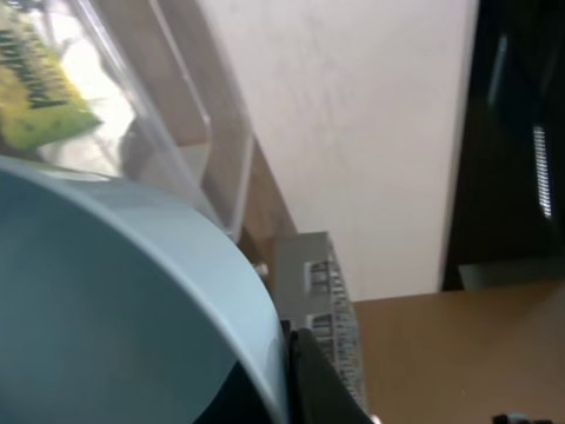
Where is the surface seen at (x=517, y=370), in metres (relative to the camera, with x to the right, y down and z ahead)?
(0.668, 0.450, 1.073)

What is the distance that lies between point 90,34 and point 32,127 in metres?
0.088

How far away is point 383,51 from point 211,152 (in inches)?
15.59

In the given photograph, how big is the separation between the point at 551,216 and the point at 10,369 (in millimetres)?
1455

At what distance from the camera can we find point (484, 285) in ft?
4.075

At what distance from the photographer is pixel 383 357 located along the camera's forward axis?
1182 mm

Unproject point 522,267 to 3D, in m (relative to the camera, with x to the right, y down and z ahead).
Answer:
(0.805, 0.188, 1.272)

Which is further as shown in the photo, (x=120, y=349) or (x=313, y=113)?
(x=313, y=113)

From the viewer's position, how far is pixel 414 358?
115.7 centimetres

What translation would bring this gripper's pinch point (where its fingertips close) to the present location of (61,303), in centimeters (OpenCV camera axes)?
(-7.3, -0.4, 3.1)

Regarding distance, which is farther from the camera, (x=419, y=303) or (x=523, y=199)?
(x=419, y=303)

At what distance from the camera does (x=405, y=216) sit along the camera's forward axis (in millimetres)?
901

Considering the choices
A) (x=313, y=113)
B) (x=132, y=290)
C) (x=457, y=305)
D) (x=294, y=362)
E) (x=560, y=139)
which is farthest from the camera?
(x=457, y=305)

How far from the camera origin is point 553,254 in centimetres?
131.2

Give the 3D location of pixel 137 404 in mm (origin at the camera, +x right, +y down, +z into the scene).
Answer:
(-50, 66, 131)

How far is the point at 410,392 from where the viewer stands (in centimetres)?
110.8

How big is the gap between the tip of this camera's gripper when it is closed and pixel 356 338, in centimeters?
104.3

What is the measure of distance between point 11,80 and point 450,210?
0.878 metres

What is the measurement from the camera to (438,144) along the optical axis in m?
0.720

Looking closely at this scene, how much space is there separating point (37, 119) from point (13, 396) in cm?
13.4

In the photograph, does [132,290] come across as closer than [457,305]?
Yes

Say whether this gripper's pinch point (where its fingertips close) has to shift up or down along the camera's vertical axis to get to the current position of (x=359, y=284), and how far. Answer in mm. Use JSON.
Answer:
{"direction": "down", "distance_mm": 190}

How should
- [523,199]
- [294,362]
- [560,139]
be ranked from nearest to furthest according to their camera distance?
[294,362]
[560,139]
[523,199]

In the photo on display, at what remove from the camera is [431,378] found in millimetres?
1114

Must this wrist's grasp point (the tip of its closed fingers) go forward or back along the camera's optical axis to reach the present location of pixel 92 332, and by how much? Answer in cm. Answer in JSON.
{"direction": "forward", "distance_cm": 3.3}

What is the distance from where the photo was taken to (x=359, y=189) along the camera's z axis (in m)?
0.818

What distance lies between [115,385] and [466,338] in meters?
1.242
